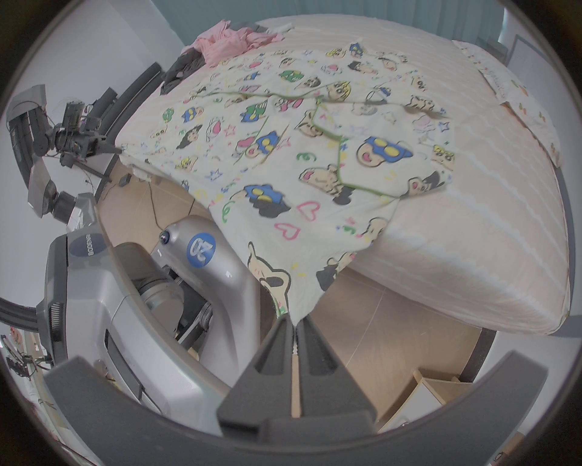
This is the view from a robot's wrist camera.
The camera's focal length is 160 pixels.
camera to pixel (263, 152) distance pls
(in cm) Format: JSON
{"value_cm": 17.8}

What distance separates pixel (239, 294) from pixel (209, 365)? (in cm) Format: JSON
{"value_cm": 22.4}

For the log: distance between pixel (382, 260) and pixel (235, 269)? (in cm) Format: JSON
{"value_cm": 31.3}

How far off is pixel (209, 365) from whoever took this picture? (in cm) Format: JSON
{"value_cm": 30.4}

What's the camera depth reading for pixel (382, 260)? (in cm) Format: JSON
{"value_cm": 21.2}

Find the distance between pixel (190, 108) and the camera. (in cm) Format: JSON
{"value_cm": 26.4}

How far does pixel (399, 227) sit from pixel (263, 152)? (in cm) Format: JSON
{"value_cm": 17.9}

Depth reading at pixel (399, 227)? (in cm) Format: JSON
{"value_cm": 14.8}

